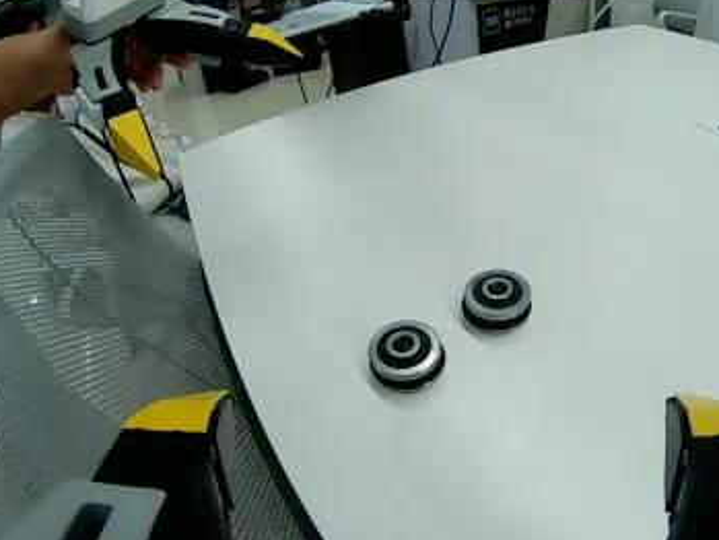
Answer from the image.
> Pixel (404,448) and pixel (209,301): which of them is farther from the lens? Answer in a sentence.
My answer is pixel (209,301).
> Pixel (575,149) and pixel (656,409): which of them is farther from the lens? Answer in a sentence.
My answer is pixel (575,149).
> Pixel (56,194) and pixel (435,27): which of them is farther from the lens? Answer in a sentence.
My answer is pixel (435,27).
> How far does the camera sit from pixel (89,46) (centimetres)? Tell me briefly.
About 22.5 centimeters.
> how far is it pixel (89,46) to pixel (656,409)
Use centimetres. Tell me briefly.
roughly 40.9 centimeters
